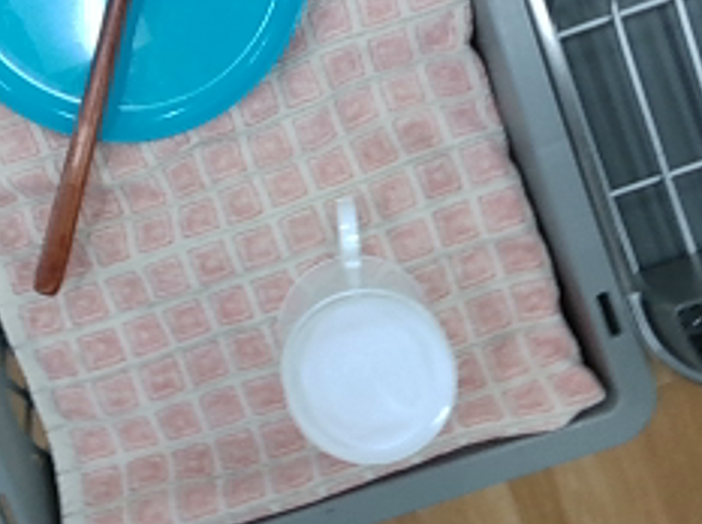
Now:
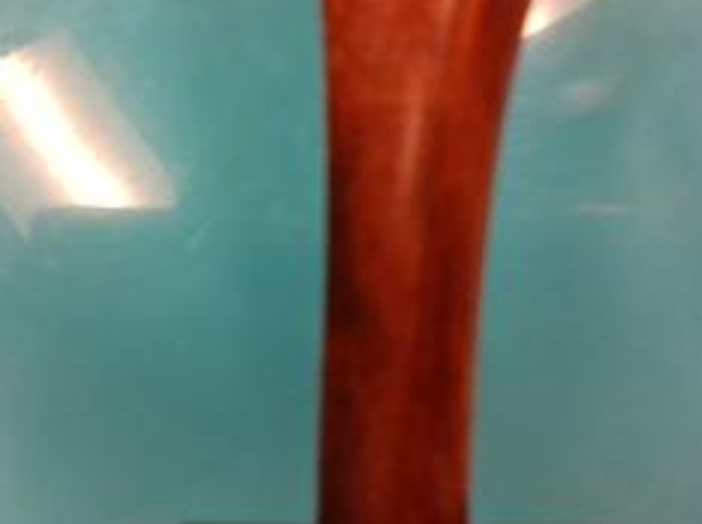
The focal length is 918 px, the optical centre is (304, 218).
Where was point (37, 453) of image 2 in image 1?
[13, 4]
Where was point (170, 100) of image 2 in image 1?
out of view
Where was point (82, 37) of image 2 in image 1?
out of view
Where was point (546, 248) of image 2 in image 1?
out of view
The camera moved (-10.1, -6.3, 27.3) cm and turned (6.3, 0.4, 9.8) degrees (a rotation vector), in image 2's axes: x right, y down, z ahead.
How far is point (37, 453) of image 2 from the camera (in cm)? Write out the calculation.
Match in image 1: (13, 4)
Lens distortion: small
Without the rotation = (13, 4) rotated by (-6.3, -0.4, -9.8) degrees = (-12, 159)
Shift in y = 159 - 453 = -294 px
Pixels from centre = 159 - 218 = -59 px
Depth = (focal length × move down - pixels from centre × move ahead) / shift = (918 × (-6.3) - (-59) × 27.3) / (-294) = (-5783.4 - (-1610.7)) / (-294) = -4172.7 / (-294) = 14.2 cm
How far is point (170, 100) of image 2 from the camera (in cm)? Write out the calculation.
Match in image 1: out of view, so can't triangulate
Estimated depth ≈ 14.0 cm
